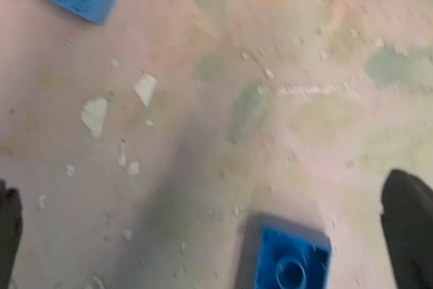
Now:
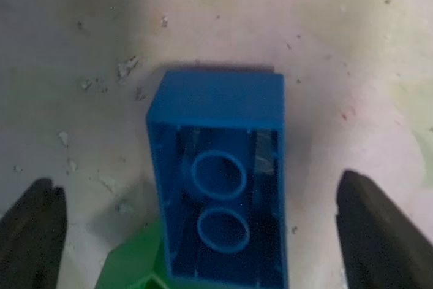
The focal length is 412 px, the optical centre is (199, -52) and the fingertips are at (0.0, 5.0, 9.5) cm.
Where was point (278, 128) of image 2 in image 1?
[327, 255]
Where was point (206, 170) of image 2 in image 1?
[280, 275]
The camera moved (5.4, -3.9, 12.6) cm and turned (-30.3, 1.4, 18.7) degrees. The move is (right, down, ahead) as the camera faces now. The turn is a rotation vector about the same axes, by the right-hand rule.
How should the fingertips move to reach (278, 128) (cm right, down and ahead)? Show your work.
Same point in image 1: (327, 255)
Lens distortion: small, but non-square pixels can throw off triangulation
Depth by eye ≈ 8.8 cm
Right of the camera ≈ 1.7 cm
Down from the camera ≈ 3.6 cm
Offset = (right, down, depth) - fingertips = (1.7, 3.6, 8.8) - (0.0, 5.0, 9.5) = (1.7, -1.4, -0.7) cm
Would closing now pinch that exact spot? maybe
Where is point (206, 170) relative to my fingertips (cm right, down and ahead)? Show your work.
Same point in image 1: (280, 275)
Lens distortion: small
Without the rotation = (280, 275) rotated by (30.3, -1.4, -18.7) degrees = (304, -22)
Shift in y = -22 - 170 = -192 px
Pixels from centre = -22 - (-52) = 30 px
Depth = (focal length · move down - pixels from centre · move ahead) / shift = (412 · (-3.9) - 30 · 12.6) / (-192) = (-1606.8 - 378) / (-192) = -1984.8 / (-192) = 10.3 cm
Right of the camera ≈ 0.2 cm
Down from the camera ≈ 5.2 cm
Offset = (right, down, depth) - fingertips = (0.2, 5.2, 10.3) - (0.0, 5.0, 9.5) = (0.2, 0.2, 0.8) cm
Would closing now pinch that exact spot? maybe
